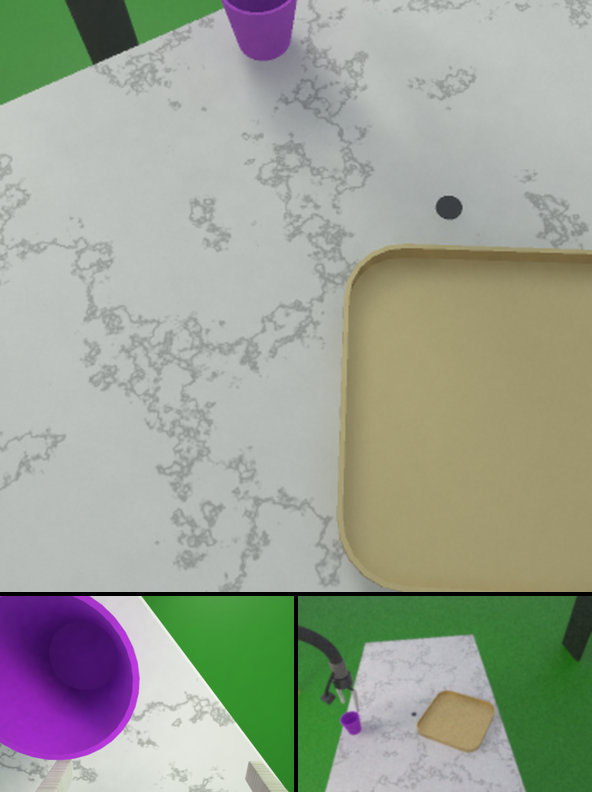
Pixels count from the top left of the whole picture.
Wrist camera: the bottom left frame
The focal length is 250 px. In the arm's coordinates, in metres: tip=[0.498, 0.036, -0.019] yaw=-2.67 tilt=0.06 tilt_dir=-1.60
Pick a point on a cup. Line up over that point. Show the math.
Cup: at (52, 670)
Spot straight below the gripper: (151, 715)
Gap right in the picture ≈ -0.074 m
Gap up in the picture ≈ 0.035 m
Picture right, in the arm's axes = (cos(yaw), sin(yaw)) = (cos(-2.67), sin(-2.67)) = (-0.891, -0.454)
Picture up, in the arm's axes = (-sin(yaw), cos(yaw)) = (0.454, -0.891)
Move = gap right · picture right + gap up · picture up = -0.074 · (-0.891, -0.454) + 0.035 · (0.454, -0.891) = (0.082, 0.002) m
Target = tip + move = (0.498, 0.036) + (0.082, 0.002) = (0.580, 0.038) m
Length of the move = √(0.082² + 0.002²) = 0.082 m
Lined up before the move (within 0.02 m)? 0.082 ≥ 0.02, so no
